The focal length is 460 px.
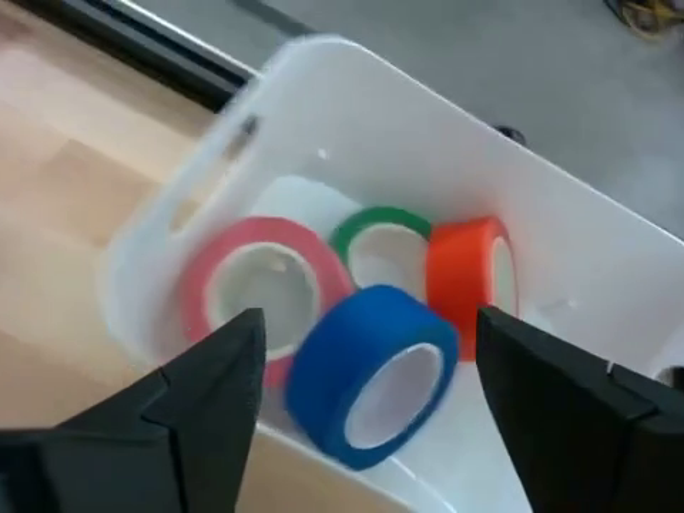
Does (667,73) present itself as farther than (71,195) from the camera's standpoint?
Yes

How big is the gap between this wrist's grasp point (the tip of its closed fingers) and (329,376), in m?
0.042

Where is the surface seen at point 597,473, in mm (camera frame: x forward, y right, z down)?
(67, 37, 31)

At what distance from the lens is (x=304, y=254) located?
16.8cm

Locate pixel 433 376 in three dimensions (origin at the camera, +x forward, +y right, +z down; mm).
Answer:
(161, 32, 42)

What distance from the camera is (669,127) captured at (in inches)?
74.79

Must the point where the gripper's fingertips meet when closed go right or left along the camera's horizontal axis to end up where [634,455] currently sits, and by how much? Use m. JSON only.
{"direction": "right", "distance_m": 0.029}

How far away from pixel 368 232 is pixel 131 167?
0.118 meters

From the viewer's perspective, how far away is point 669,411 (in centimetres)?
6.2

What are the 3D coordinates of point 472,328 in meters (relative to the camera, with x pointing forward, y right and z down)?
(0.188, 0.053, 0.029)

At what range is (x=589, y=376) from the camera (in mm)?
72

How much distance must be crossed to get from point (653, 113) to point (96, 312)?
2297 millimetres

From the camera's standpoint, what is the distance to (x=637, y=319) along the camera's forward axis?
0.210 m

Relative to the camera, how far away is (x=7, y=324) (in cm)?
17.6

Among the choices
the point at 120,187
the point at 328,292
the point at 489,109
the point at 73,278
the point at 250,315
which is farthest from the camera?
the point at 489,109

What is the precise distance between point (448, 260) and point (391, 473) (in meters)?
0.093

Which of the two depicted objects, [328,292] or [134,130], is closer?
[328,292]

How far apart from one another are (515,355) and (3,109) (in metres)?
0.244

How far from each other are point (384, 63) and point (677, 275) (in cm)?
14.9

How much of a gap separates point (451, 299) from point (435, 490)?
0.269ft

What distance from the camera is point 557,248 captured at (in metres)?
0.209

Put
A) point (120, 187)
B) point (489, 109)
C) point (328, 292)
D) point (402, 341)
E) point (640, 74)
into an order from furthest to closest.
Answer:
point (640, 74) > point (489, 109) > point (120, 187) > point (328, 292) > point (402, 341)

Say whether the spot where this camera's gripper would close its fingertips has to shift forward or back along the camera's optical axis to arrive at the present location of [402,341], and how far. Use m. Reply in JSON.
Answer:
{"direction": "forward", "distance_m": 0.034}

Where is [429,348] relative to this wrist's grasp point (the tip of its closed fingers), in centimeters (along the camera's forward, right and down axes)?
(4.5, 2.0, 1.2)

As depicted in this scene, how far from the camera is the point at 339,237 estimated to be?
21.6 cm

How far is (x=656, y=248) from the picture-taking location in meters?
0.194
